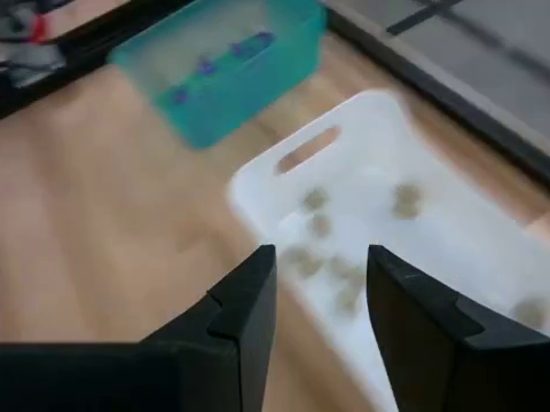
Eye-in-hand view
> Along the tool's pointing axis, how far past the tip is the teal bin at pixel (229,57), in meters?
0.369 m
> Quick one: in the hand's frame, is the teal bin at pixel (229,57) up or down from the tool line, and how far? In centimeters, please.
up: 6.4 cm
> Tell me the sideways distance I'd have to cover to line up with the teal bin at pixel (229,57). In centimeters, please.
left: 8.7 cm
